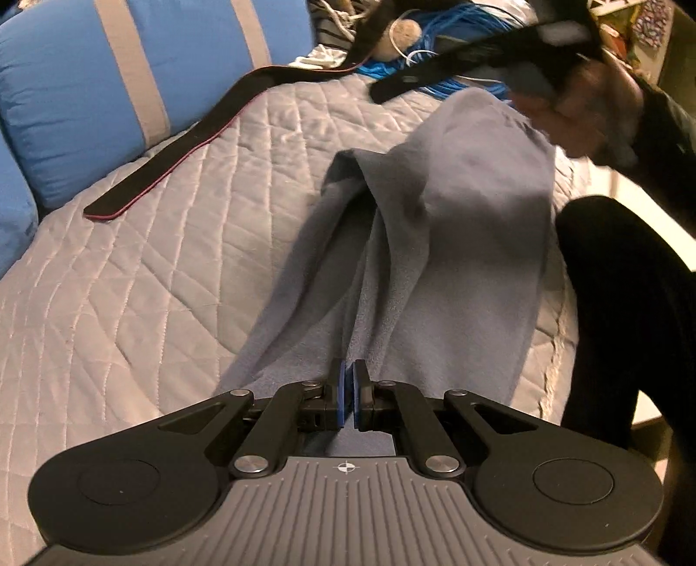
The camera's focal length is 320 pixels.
Question: The black strap located at (169, 155) or the quilted bed located at (144, 283): which one is farther away from the camera?
Answer: Farther: the black strap

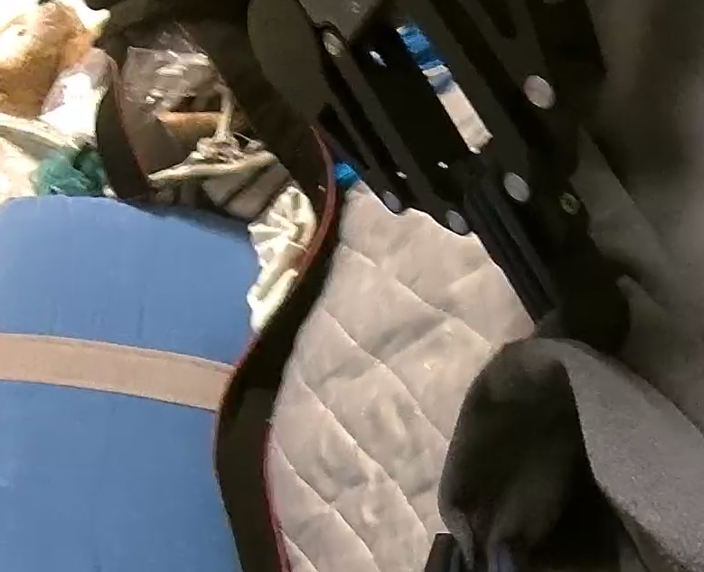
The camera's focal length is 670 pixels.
Question: The spot at (99, 454) or the spot at (117, 111): which one is farther away from the camera?
Answer: Farther: the spot at (117, 111)

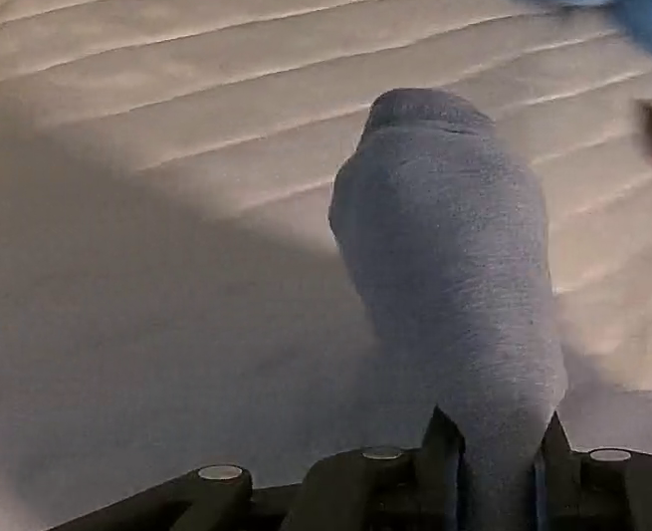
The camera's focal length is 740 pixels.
Question: The blue-grey garment located at (457, 274) or the spot at (235, 367): which one is farther away from the camera?
Answer: Farther: the spot at (235, 367)

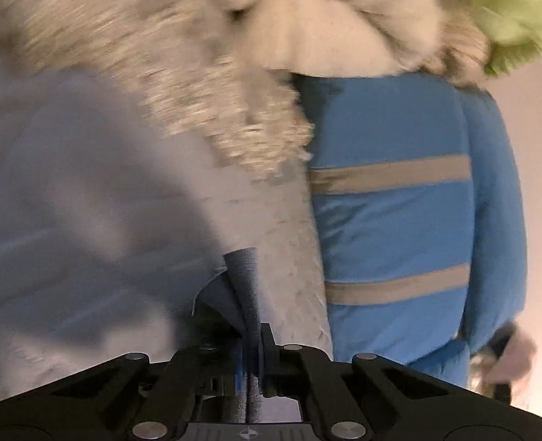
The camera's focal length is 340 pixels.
Question: The pale quilted bedspread located at (69, 219) or the blue pillow located at (394, 229): which one is farther away from the camera?
Answer: Farther: the blue pillow

